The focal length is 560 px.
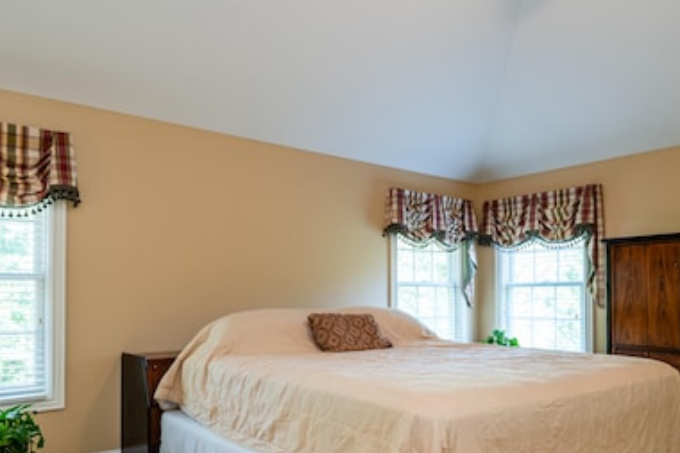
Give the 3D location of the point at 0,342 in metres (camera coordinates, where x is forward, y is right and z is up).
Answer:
(3.42, -2.04, -0.71)

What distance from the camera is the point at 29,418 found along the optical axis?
3029 millimetres

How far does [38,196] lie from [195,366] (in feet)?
4.63

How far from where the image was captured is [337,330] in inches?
151

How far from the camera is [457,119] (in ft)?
16.4

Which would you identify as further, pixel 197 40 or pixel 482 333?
pixel 482 333

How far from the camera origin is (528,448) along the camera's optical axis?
2018mm

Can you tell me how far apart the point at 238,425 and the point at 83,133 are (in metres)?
2.23

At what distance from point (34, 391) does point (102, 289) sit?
74 cm

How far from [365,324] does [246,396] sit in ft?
4.71

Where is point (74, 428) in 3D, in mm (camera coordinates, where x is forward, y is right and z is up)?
(3556, -1696, -1302)

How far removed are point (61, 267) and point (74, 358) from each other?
587mm

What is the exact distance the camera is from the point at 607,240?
442 cm

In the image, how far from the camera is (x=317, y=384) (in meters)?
2.35

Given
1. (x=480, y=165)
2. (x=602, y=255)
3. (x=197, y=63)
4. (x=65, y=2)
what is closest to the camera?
(x=65, y=2)

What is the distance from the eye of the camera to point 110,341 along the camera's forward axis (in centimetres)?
375

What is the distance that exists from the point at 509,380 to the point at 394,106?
285cm

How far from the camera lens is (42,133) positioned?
142 inches

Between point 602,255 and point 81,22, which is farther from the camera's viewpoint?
point 602,255

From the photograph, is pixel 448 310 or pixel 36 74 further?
pixel 448 310

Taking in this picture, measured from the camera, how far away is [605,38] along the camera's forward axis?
4.02 meters

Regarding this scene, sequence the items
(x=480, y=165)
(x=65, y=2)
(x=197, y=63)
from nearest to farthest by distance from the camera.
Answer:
1. (x=65, y=2)
2. (x=197, y=63)
3. (x=480, y=165)

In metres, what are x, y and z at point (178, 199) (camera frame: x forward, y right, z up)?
(4.13, -1.15, 0.18)
